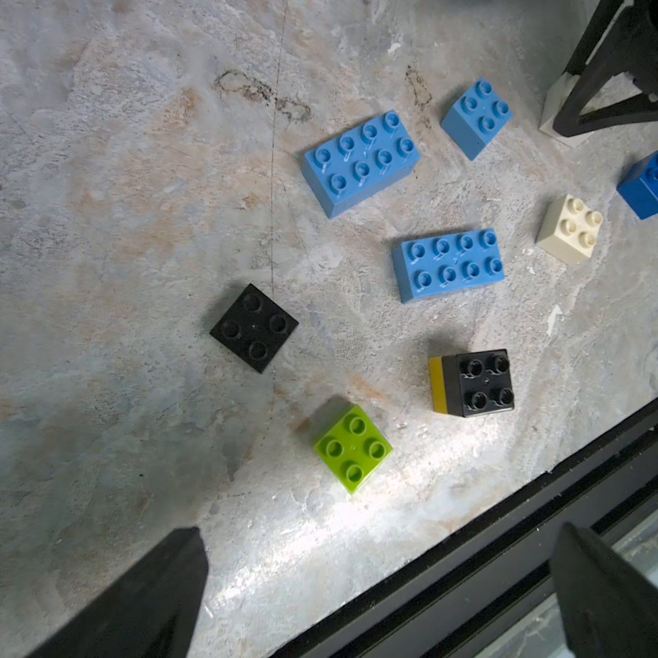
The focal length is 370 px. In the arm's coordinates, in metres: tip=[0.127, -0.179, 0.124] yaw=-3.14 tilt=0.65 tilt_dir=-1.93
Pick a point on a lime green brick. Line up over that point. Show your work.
Lime green brick: at (352, 448)
Spot straight below the gripper: (328, 466)
Error right in the picture ≈ 0.013 m
Error up in the picture ≈ 0.008 m
Picture right, in the arm's axes = (cos(yaw), sin(yaw)) = (cos(-3.14), sin(-3.14)) = (-1.000, -0.002)
Picture up, in the arm's axes = (-sin(yaw), cos(yaw)) = (0.002, -1.000)
Move = error right × picture right + error up × picture up = 0.013 × (-1.000, -0.002) + 0.008 × (0.002, -1.000) = (-0.013, -0.008) m
Target = tip + move = (0.127, -0.179) + (-0.013, -0.008) = (0.114, -0.187) m
Distance to move = √((-0.013)² + (-0.008)²) = 0.015 m
Lined up already (within 0.02 m)? 0.015 < 0.02, so yes
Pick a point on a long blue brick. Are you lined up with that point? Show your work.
Long blue brick: at (359, 163)
Spot straight below the gripper: (328, 466)
Error right in the picture ≈ 0.015 m
Error up in the picture ≈ 0.155 m
Picture right, in the arm's axes = (cos(yaw), sin(yaw)) = (cos(-3.14), sin(-3.14)) = (-1.000, -0.002)
Picture up, in the arm's axes = (-sin(yaw), cos(yaw)) = (0.002, -1.000)
Move = error right × picture right + error up × picture up = 0.015 × (-1.000, -0.002) + 0.155 × (0.002, -1.000) = (-0.015, -0.155) m
Target = tip + move = (0.127, -0.179) + (-0.015, -0.155) = (0.112, -0.334) m
Distance to move = √((-0.015)² + (-0.155)²) = 0.156 m
Lined up (within 0.02 m)? 0.156 ≥ 0.02, so no
